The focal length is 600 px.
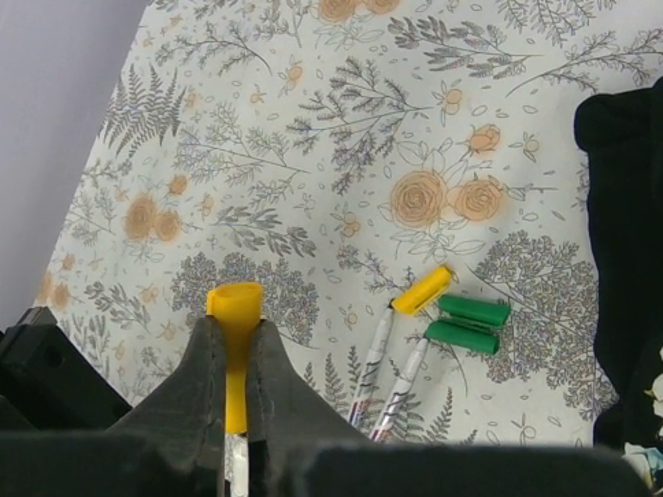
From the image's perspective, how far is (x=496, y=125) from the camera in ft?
1.297

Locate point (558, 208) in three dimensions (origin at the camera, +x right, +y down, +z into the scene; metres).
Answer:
(0.130, -0.023, 0.368)

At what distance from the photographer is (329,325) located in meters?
0.431

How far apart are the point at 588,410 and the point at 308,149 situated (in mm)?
259

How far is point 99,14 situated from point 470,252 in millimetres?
484

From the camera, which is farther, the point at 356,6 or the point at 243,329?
the point at 356,6

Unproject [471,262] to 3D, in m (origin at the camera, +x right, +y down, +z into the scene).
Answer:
(0.086, 0.009, 0.388)

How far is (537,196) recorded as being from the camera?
37.5cm

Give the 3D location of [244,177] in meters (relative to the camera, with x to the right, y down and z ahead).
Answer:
(-0.074, -0.060, 0.496)

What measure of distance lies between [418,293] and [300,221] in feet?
0.381

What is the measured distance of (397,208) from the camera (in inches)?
16.55

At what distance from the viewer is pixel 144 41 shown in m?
0.601

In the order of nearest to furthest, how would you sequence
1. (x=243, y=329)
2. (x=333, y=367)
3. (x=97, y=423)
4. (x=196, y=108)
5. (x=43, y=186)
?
(x=243, y=329)
(x=97, y=423)
(x=333, y=367)
(x=196, y=108)
(x=43, y=186)

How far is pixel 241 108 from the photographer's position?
51.1cm

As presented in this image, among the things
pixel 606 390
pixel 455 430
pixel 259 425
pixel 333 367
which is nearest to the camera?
pixel 259 425

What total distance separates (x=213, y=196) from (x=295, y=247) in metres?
0.102

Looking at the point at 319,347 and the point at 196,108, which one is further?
the point at 196,108

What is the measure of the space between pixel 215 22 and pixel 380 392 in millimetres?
367

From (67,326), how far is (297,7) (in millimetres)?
386

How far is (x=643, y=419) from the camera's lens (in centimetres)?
29.5

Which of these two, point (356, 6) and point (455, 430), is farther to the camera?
point (356, 6)

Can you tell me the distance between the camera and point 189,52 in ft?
1.836

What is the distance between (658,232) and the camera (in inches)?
12.17
